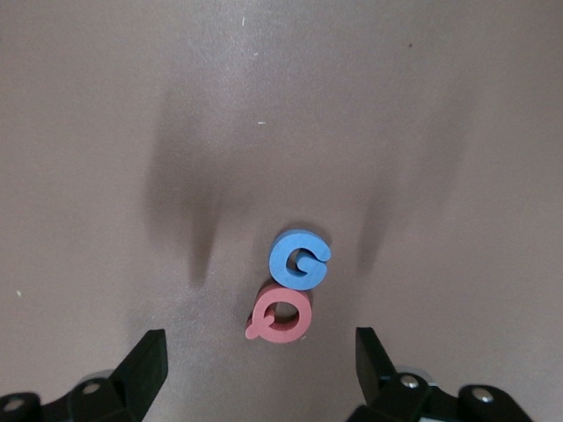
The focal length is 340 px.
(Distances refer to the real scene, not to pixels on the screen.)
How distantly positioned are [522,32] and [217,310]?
0.702 ft

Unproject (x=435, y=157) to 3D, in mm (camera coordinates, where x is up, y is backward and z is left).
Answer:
(29, -179, -80)

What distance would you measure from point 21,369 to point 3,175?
4.32 inches

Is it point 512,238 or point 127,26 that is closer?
point 127,26

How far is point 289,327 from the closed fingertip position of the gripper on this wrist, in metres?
0.030

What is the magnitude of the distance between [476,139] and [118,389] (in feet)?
0.644

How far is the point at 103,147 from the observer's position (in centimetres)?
16.6

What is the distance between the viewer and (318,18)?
0.161 m

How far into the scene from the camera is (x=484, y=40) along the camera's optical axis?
0.168m

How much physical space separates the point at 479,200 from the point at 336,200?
0.264ft

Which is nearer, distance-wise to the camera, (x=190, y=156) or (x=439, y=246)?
(x=190, y=156)

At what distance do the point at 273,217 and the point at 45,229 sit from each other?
117mm

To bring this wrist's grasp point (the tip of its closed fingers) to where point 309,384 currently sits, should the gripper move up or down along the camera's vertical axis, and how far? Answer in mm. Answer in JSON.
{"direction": "down", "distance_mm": 44}

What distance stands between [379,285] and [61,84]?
192mm

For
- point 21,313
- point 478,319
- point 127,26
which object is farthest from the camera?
point 478,319

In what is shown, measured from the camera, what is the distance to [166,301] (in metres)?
0.187

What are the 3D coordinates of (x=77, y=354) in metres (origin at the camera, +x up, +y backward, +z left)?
(-0.080, -0.190, 0.116)

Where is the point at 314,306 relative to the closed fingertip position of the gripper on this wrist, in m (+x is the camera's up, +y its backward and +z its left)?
(0.006, -0.030, -0.028)

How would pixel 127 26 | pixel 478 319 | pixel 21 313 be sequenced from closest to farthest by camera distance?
pixel 127 26 → pixel 21 313 → pixel 478 319

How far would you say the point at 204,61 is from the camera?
161 mm

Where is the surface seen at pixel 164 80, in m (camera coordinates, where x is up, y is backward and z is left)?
(0.063, -0.162, 0.057)

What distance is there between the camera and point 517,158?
183 millimetres

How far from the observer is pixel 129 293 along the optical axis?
0.604 ft

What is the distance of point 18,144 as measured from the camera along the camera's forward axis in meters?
0.163

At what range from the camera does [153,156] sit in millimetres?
169

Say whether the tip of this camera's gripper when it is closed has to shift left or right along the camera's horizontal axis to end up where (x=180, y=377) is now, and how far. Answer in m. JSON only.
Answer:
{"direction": "left", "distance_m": 0.049}
